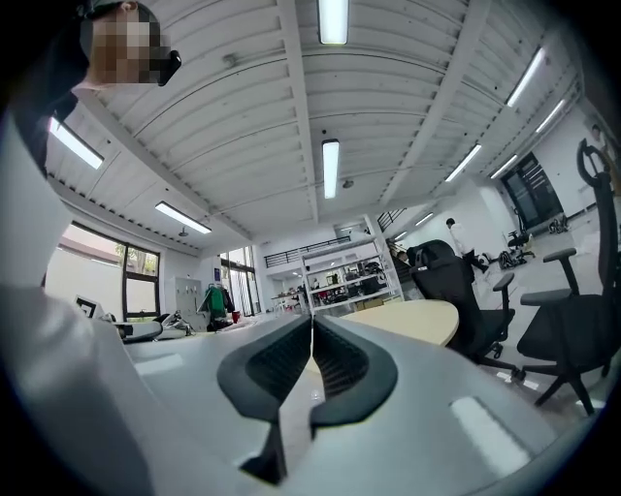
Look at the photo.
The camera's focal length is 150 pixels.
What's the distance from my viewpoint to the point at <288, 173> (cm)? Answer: The camera is 217.2 cm from the point at <288, 173>.
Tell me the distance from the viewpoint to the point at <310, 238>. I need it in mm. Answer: About 5325 mm from the camera.
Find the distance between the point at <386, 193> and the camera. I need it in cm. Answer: The camera is 329.9 cm from the point at <386, 193>.
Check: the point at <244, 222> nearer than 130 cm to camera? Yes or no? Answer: no
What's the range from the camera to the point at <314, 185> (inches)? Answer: I'd estimate 92.4 in.
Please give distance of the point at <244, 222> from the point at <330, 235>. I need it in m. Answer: Looks like 3.060 m.
